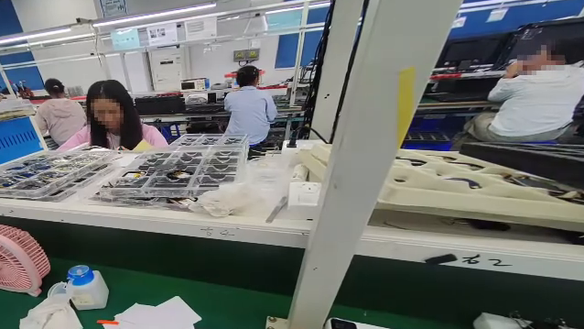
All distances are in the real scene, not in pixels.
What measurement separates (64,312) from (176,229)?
1.023ft

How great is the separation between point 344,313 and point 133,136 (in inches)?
44.85

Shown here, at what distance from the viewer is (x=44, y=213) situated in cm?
36.0

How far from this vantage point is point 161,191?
407 mm

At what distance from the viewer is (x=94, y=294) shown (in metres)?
0.364

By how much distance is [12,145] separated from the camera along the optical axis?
22.56 inches

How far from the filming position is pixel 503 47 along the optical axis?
3.368 m

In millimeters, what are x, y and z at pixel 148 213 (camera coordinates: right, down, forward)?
(-186, 82, 351)

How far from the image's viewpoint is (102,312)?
14.44 inches

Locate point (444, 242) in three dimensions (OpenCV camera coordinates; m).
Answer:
(0.150, 0.113, 0.368)

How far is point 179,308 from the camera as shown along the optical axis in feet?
1.351

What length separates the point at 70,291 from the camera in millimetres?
321

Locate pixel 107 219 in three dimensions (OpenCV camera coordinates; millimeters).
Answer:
(-254, 95, 347)

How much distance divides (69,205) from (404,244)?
0.465 m

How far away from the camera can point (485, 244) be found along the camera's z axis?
1.230 ft
